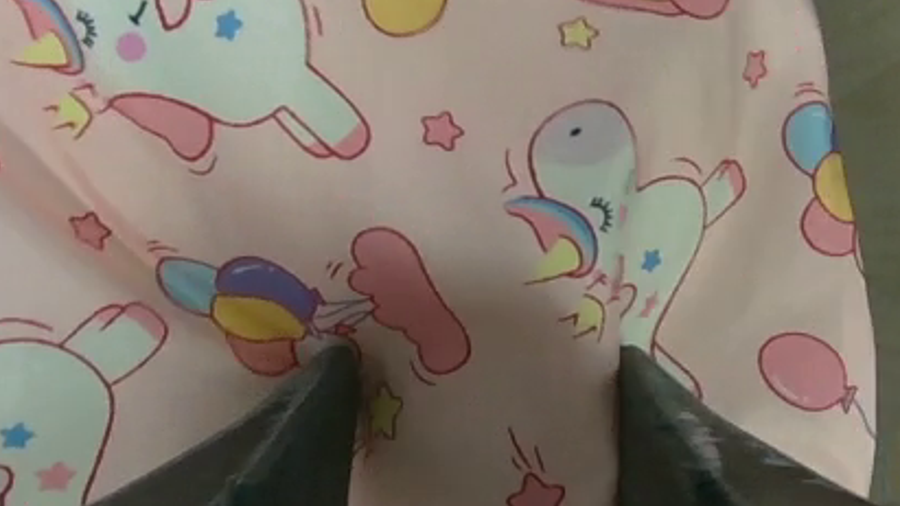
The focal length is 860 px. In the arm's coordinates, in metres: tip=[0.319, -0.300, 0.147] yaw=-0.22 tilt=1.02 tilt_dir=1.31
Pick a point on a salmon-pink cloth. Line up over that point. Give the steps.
Salmon-pink cloth: pixel (213, 53)
Spot straight below the gripper: (478, 364)
Error right in the picture ≈ -0.041 m
Error up in the picture ≈ 0.048 m
Picture right, in the arm's axes = (cos(yaw), sin(yaw)) = (cos(-0.22), sin(-0.22)) = (0.976, -0.218)
Picture up, in the arm's axes = (-sin(yaw), cos(yaw)) = (0.218, 0.976)
Move = error right × picture right + error up × picture up = -0.041 × (0.976, -0.218) + 0.048 × (0.218, 0.976) = (-0.030, 0.056) m
Goal = tip + move = (0.319, -0.300) + (-0.030, 0.056) = (0.289, -0.244) m
Distance to move = √((-0.030)² + 0.056²) = 0.064 m
Lined up already (within 0.02 m)? 0.064 ≥ 0.02, so no
